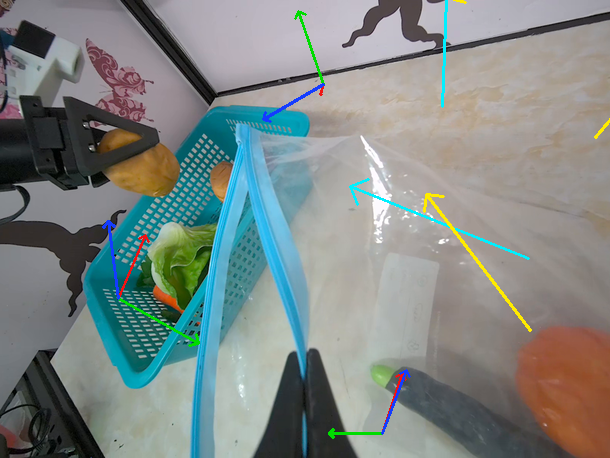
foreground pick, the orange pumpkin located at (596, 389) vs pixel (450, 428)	orange pumpkin located at (596, 389)
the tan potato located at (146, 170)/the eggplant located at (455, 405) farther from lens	tan potato
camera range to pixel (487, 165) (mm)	301
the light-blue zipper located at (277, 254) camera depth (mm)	93
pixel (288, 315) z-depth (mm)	86
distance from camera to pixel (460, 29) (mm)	413
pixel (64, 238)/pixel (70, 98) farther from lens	pixel (64, 238)
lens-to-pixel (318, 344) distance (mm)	297
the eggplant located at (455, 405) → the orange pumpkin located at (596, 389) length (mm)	89
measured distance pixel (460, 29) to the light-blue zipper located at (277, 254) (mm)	525
